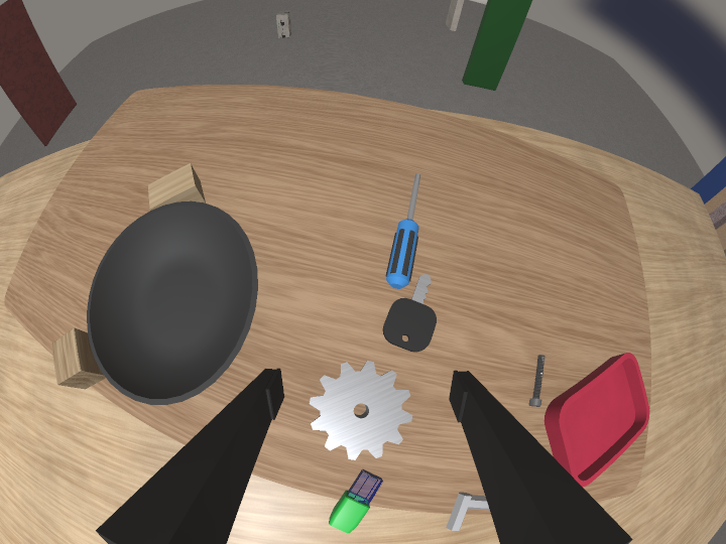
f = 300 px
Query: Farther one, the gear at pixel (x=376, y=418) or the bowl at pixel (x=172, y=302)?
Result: the bowl
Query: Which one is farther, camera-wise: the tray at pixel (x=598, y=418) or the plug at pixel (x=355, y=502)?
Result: the tray
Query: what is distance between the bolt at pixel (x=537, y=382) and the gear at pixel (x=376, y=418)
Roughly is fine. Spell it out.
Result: ten centimetres
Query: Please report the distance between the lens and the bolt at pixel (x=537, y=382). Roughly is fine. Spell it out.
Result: fifteen centimetres
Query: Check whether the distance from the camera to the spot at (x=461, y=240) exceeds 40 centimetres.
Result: no
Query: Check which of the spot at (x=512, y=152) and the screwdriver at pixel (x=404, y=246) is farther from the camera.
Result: the spot at (x=512, y=152)
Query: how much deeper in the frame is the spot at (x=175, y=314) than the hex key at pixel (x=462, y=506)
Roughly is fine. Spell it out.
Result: three centimetres
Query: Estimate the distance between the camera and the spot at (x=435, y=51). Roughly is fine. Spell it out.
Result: one hundred seventy-four centimetres
